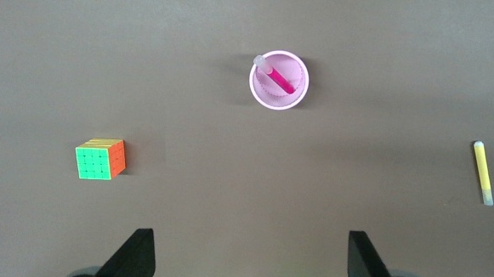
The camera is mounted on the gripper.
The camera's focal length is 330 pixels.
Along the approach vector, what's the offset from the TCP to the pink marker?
~33.3 centimetres
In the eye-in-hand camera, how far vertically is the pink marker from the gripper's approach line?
up 12.7 centimetres
